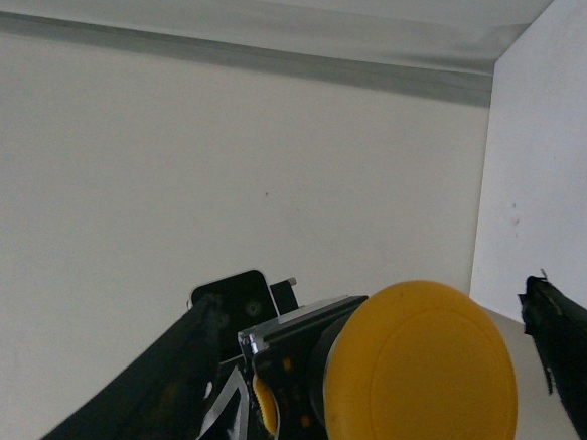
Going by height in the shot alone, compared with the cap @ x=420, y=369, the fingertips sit higher.
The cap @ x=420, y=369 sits 3 cm from the gripper's fingertips.
